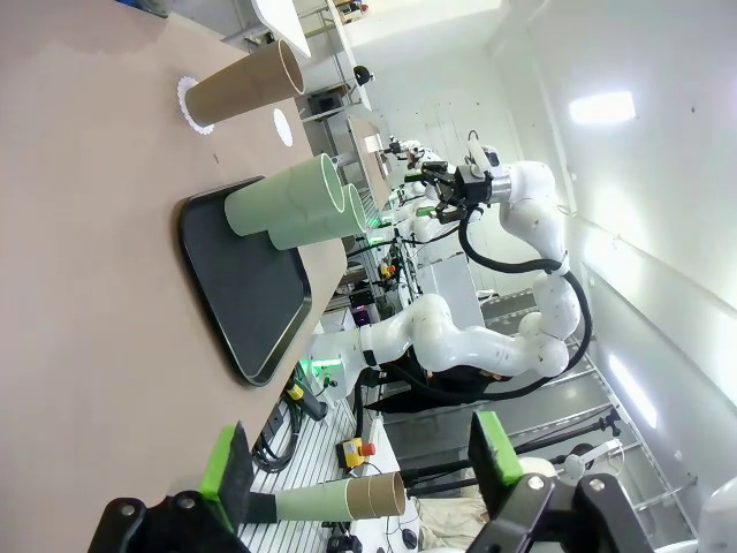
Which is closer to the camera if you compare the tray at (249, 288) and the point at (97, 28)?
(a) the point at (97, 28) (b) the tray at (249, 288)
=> a
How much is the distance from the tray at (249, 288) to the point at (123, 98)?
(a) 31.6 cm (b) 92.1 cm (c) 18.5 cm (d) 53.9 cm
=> a
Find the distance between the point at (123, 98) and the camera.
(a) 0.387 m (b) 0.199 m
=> a
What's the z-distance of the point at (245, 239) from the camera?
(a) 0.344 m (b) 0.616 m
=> b
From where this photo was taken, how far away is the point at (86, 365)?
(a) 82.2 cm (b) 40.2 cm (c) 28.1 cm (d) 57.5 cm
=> c
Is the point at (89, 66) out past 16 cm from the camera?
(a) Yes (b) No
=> a
